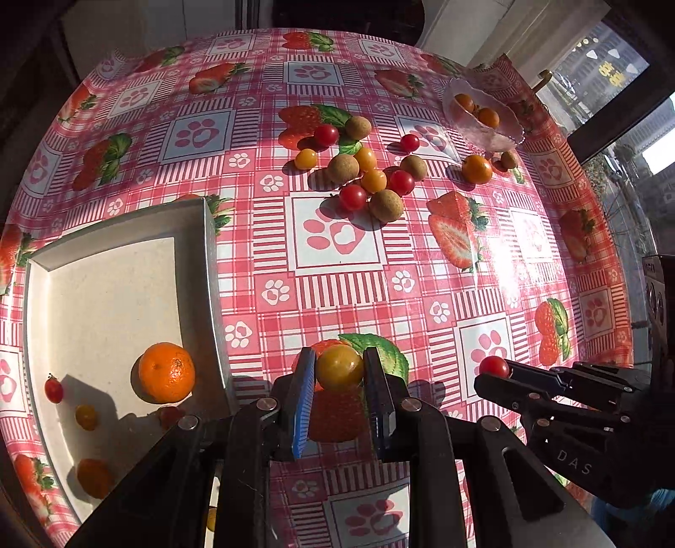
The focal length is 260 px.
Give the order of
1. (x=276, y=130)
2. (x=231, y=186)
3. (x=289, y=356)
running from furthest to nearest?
(x=276, y=130), (x=231, y=186), (x=289, y=356)

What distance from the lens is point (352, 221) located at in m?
0.210

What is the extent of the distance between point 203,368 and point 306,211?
14.3 cm

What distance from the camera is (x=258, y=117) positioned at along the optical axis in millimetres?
219

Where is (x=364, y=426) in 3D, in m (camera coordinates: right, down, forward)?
(0.018, 0.102, 0.171)

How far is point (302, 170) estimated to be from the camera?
0.213 m

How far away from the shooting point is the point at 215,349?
13.5cm

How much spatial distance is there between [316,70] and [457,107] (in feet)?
0.625

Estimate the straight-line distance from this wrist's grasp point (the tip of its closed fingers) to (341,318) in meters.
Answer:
0.059

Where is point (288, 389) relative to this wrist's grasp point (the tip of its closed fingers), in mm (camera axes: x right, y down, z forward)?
(-17, 0, -48)

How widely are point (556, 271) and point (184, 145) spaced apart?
0.465 m

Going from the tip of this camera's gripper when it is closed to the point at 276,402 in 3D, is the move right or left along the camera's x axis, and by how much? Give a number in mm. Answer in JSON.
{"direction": "left", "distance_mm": 20}

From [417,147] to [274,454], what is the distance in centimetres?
28.0

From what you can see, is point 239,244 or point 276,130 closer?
point 239,244

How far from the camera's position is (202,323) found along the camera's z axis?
16.4 centimetres

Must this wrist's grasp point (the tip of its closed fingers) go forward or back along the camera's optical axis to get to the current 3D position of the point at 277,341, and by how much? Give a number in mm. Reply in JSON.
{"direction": "forward", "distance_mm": 44}

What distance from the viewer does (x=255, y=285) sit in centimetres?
18.2

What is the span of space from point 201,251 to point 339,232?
110mm

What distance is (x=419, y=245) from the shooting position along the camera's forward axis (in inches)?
8.57

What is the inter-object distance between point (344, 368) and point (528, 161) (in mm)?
440

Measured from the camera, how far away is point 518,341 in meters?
0.219

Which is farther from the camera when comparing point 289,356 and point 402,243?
point 402,243

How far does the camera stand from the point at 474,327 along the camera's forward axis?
0.208 m

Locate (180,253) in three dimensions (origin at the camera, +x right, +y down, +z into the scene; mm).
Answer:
(-122, -27, 172)

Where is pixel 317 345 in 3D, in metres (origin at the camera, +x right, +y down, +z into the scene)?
(-0.016, 0.040, 0.180)

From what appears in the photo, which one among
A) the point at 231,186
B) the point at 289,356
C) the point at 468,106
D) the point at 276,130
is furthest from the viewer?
the point at 468,106

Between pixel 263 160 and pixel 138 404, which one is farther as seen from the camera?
pixel 263 160
